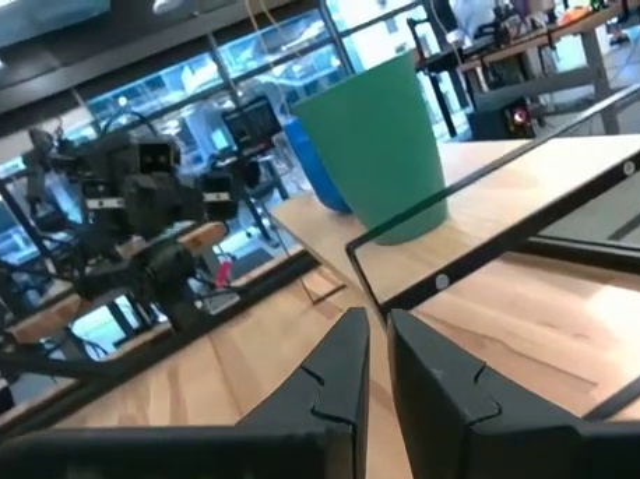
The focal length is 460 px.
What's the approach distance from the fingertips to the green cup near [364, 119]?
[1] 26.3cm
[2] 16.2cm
[2]
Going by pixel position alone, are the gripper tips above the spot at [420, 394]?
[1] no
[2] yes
[2]
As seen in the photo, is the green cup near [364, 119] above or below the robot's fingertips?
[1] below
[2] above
[2]
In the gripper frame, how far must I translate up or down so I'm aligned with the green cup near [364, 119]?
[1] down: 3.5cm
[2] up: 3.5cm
[2]
